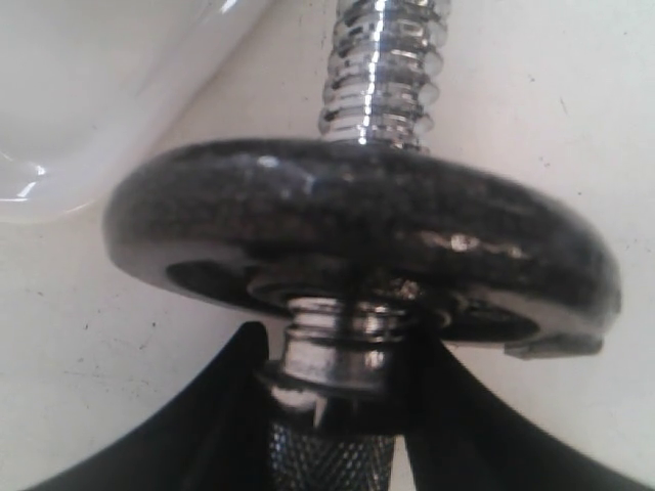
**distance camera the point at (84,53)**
~14.5 centimeters

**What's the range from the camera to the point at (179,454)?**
~6.5 centimeters

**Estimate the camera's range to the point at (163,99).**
~14.5 centimeters

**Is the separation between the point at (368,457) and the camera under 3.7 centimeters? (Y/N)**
N

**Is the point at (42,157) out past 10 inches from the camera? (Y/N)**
N

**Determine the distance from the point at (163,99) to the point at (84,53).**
~2.6 centimeters

